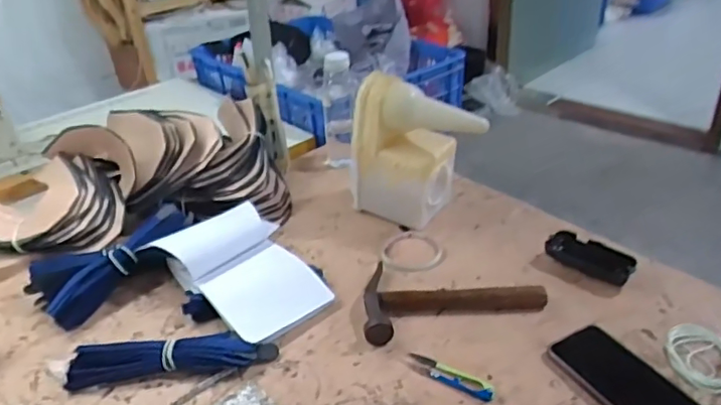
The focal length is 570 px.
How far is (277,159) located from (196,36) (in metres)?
1.513

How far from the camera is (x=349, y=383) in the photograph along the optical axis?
61.6cm

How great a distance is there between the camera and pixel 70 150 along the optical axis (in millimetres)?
893

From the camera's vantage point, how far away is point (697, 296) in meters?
0.703

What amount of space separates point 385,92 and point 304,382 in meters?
0.399

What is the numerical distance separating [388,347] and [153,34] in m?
1.876

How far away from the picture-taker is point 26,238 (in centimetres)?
79.2

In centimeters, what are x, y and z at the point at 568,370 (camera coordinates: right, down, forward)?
(22.2, 17.9, 61.1)

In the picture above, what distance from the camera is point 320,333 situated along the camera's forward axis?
67.7cm

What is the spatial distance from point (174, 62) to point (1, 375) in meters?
1.767

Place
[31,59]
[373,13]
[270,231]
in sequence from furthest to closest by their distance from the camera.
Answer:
[31,59], [373,13], [270,231]

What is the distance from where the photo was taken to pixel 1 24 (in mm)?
2030

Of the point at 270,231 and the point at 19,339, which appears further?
the point at 270,231

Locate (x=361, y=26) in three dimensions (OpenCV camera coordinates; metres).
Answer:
(0.001, -0.437, 1.420)

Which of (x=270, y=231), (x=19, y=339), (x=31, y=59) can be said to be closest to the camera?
(x=19, y=339)

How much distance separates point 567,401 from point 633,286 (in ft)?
0.687

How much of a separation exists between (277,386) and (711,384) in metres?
0.458

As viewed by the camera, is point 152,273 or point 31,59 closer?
point 152,273

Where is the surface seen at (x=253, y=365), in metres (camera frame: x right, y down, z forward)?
(-0.120, 0.182, 0.641)

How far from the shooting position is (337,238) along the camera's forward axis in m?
0.832

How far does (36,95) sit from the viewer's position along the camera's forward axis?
2.141 metres

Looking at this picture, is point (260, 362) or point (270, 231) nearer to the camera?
point (260, 362)

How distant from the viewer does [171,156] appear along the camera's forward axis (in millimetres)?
851
